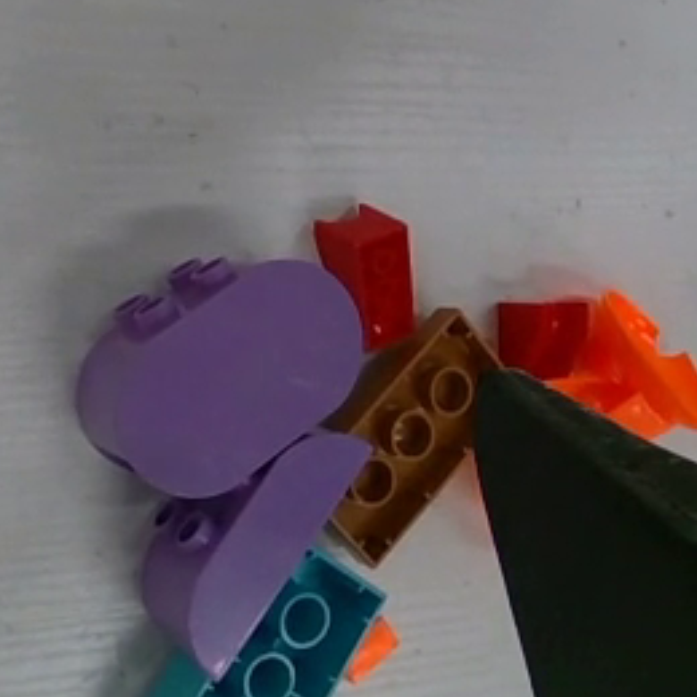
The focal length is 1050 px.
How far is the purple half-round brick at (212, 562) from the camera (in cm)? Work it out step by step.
True size ~ 5.0 cm
Opposite edges: (167, 630), (292, 446)
Size in the image = sqrt((292 - 167)**2 + (630 - 446)**2) = 222 px
Depth = focal length * true size / size in the image = 1050 * 5.0 / 222 = 23.6 cm
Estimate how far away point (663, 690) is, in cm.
9.0
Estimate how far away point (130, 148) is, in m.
0.254
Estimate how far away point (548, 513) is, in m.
0.119
